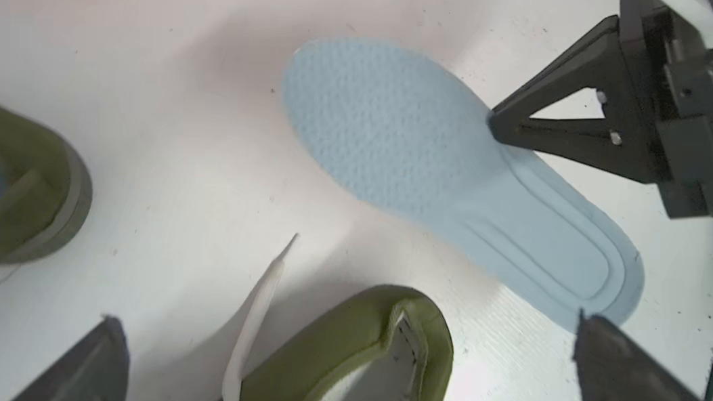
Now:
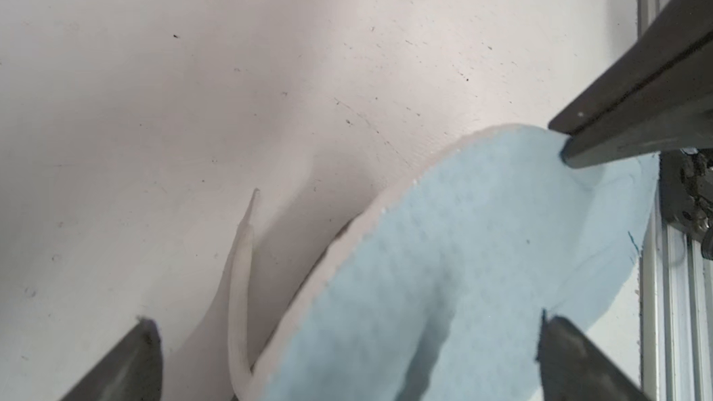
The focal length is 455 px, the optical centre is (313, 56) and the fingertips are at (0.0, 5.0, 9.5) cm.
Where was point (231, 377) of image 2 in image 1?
[224, 383]
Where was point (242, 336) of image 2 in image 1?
[245, 351]
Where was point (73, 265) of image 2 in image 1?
[146, 242]
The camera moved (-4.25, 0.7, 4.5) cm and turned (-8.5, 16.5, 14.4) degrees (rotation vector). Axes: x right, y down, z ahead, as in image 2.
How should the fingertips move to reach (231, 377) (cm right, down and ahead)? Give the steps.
Same point in image 1: (224, 383)
Lens distortion: small, but non-square pixels can throw off triangulation
Estimated depth ≈ 21.9 cm
Right of the camera ≈ -4.0 cm
Down from the camera ≈ 14.4 cm
From the fingertips = (right, down, depth) − fingertips = (-4.0, 14.4, 21.9) − (0.0, 5.0, 9.5) = (-4.0, 9.4, 12.4) cm
If I closed now, would that point be between the fingertips? no
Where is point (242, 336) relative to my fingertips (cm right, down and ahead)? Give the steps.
Same point in image 1: (245, 351)
Lens distortion: small, but non-square pixels can throw off triangulation
Estimated depth ≈ 22.5 cm
Right of the camera ≈ -3.5 cm
Down from the camera ≈ 12.9 cm
From the fingertips = (right, down, depth) − fingertips = (-3.5, 12.9, 22.5) − (0.0, 5.0, 9.5) = (-3.5, 7.9, 13.0) cm
If I closed now, would that point be between the fingertips? no
